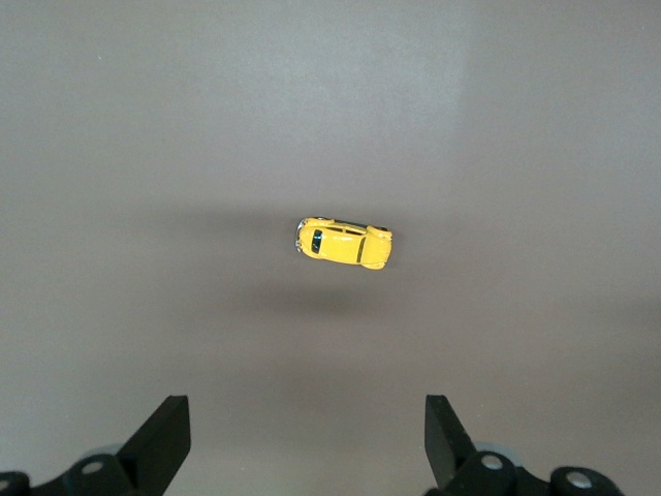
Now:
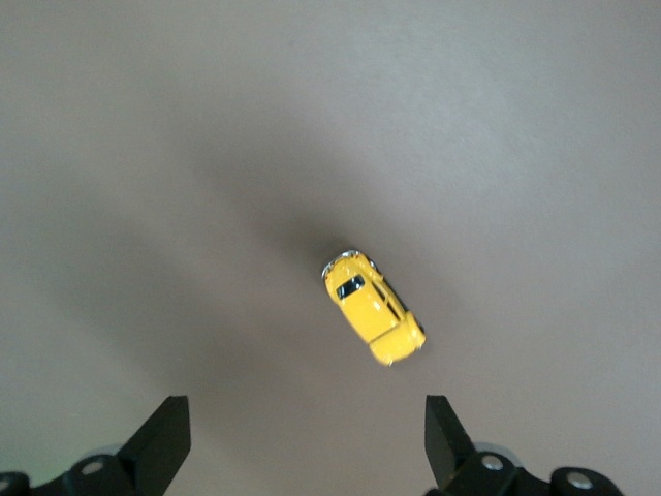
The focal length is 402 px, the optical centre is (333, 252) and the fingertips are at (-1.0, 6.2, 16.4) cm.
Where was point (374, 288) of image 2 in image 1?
[331, 230]
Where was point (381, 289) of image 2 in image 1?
[336, 227]
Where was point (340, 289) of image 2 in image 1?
[313, 247]
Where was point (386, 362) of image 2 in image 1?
[379, 267]
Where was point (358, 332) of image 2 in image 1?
[344, 262]
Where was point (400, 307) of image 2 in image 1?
[358, 227]
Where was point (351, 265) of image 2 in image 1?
[307, 228]
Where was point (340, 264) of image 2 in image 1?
[301, 233]
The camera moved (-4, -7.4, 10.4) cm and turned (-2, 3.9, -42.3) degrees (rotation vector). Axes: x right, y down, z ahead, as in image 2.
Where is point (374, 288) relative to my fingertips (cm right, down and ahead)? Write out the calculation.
Same point in image 1: (331, 230)
Lens distortion: small
Without the rotation = (331, 230) rotated by (2, -3.9, 42.3) degrees = (326, 212)
Disparity in y = 212 - 288 = -76 px
Pixels from centre = 212 - 252 = -40 px
Depth = (focal length * move down - pixels from centre * move ahead) / disparity = (402 * (-7.4) - (-40) * 10.4) / (-76) = (-2974.8 - (-416)) / (-76) = -2558.8 / (-76) = 33.7 cm
Right of the camera = (x - centre x) * depth / focal length = (374 - 333) * 33.7 / 402 = 3.4 cm
Down from the camera = (y - centre y) * depth / focal length = (288 - 252) * 33.7 / 402 = 3.0 cm
Offset = (right, down, depth) - fingertips = (3.4, 3.0, 33.7) - (-1.0, 6.2, 16.4) = (4.4, -3.2, 17.3) cm
Would the fingertips close on that exact spot? no
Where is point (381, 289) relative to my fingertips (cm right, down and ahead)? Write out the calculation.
Same point in image 1: (336, 227)
Lens distortion: small
Without the rotation = (336, 227) rotated by (2, -3.9, 42.3) degrees = (332, 213)
Disparity in y = 213 - 289 = -76 px
Pixels from centre = 213 - 252 = -39 px
Depth = (focal length * move down - pixels from centre * move ahead) / disparity = (402 * (-7.4) - (-39) * 10.4) / (-76) = (-2974.8 - (-405.6)) / (-76) = -2569.2 / (-76) = 33.8 cm
Right of the camera = (x - centre x) * depth / focal length = (381 - 333) * 33.8 / 402 = 4.0 cm
Down from the camera = (y - centre y) * depth / focal length = (289 - 252) * 33.8 / 402 = 3.1 cm
Offset = (right, down, depth) - fingertips = (4.0, 3.1, 33.8) - (-1.0, 6.2, 16.4) = (5.0, -3.1, 17.4) cm
Would the fingertips close on that exact spot? no
